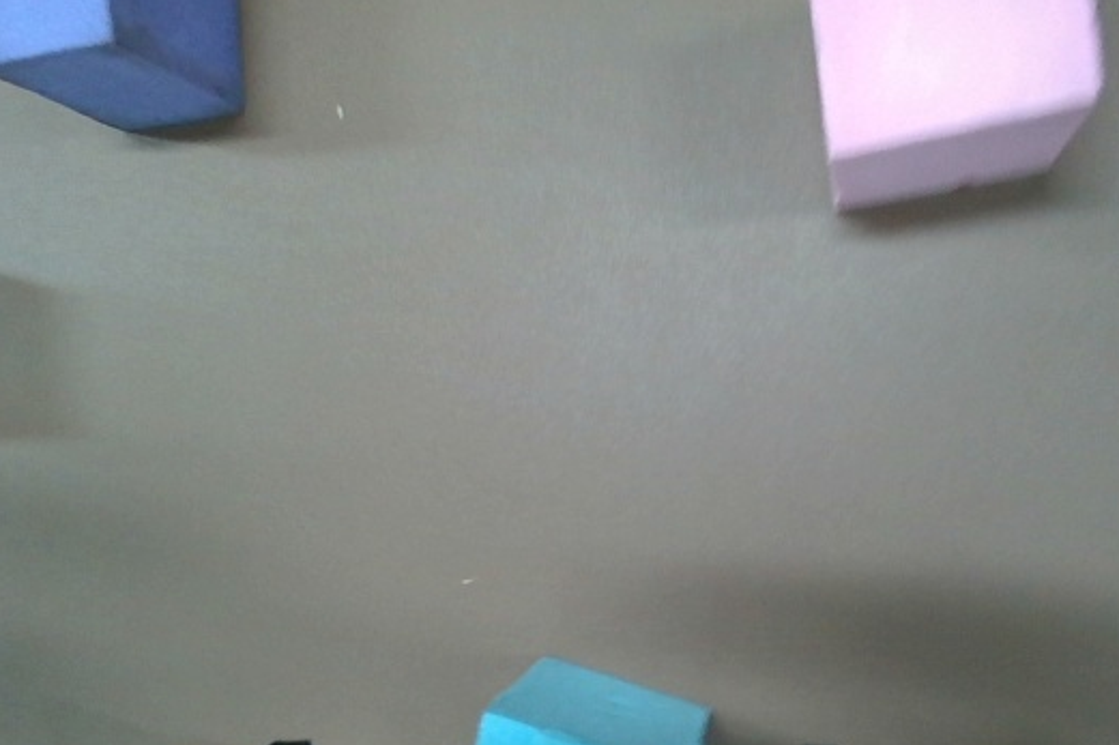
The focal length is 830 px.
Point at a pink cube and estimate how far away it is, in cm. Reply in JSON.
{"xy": [958, 63], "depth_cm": 20.1}
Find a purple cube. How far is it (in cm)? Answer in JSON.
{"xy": [110, 26], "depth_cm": 26.5}
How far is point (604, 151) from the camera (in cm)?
28.8
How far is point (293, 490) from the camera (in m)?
0.33
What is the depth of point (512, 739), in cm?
24.1
